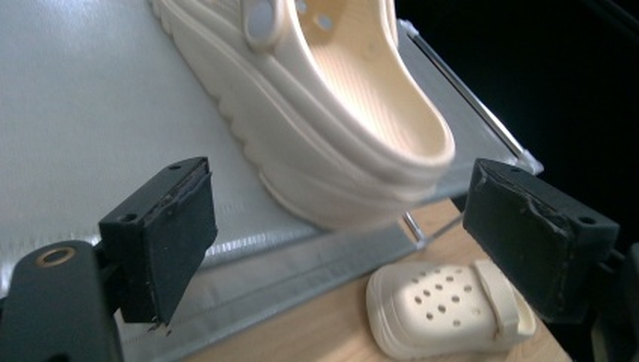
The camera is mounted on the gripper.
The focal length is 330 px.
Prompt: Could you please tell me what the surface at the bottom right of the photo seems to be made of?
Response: Wood or wood-look material

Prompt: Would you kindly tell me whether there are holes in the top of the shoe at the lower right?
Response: Yes, there are.

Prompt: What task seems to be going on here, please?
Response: The gripper seems to be handling a pair of shoes at a rack, perhaps to pick one up or put it away.

Prompt: distance the spot at pixel (24,294) and the clog at (339,113)
Measure in centimeters. Tell me briefly.
Response: About 10.4 cm.

Prompt: Range to the spot at pixel (50,104) in centimeters? Tell me briefly.
Response: Looks like 13.3 cm.

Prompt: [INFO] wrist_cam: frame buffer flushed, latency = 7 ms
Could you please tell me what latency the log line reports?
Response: The log line reports a latency of 7 ms.

Prompt: For the spot at pixel (445,151) and the spot at pixel (546,344), whose distance to the camera is larger? Tell me briefly.
Response: The spot at pixel (546,344), it's more distant.

Prompt: the depth at the clog at (339,113) in centimeters? Tell me briefly.
Response: Roughly 12.9 cm.

